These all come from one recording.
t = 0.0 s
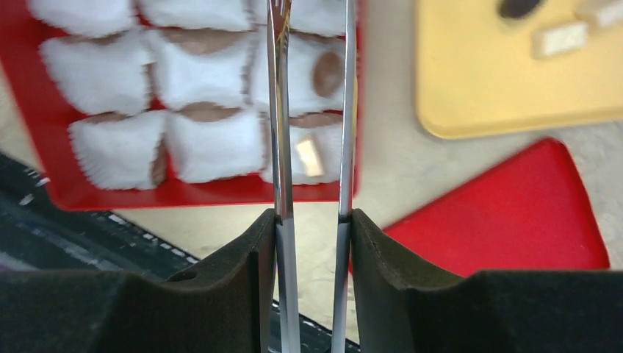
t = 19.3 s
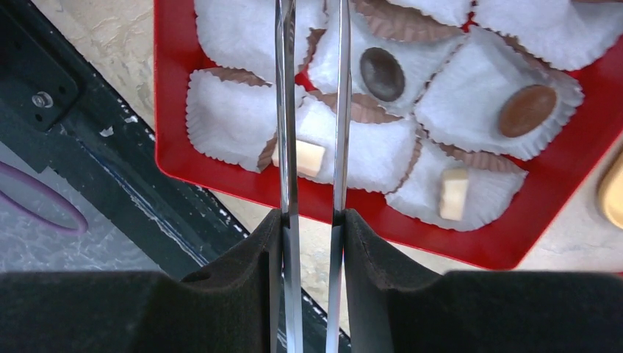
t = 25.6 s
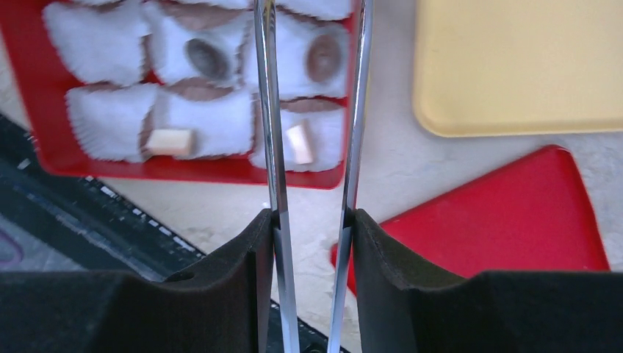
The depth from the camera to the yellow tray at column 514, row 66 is two hundred sixty-two millimetres.
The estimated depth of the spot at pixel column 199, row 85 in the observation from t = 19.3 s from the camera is two hundred twenty-four millimetres.
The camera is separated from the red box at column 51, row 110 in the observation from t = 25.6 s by two hundred sixty millimetres.
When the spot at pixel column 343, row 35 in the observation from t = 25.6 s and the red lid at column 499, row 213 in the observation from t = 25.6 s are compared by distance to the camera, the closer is the spot at pixel column 343, row 35 in the observation from t = 25.6 s.
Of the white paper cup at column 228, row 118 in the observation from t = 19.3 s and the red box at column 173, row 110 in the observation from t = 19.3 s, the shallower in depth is the red box.
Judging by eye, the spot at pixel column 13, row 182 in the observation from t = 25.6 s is three hundred thirty millimetres from the camera.
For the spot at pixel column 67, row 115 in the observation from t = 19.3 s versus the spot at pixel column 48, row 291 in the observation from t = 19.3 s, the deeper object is the spot at pixel column 67, row 115 in the observation from t = 19.3 s.
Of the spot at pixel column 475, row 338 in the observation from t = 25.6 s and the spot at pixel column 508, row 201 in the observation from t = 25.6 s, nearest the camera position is the spot at pixel column 475, row 338 in the observation from t = 25.6 s.
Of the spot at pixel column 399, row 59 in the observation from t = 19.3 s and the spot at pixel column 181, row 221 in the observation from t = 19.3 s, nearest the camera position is the spot at pixel column 399, row 59 in the observation from t = 19.3 s.
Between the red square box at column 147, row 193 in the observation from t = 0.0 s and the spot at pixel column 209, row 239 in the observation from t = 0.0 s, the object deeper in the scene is the spot at pixel column 209, row 239 in the observation from t = 0.0 s.
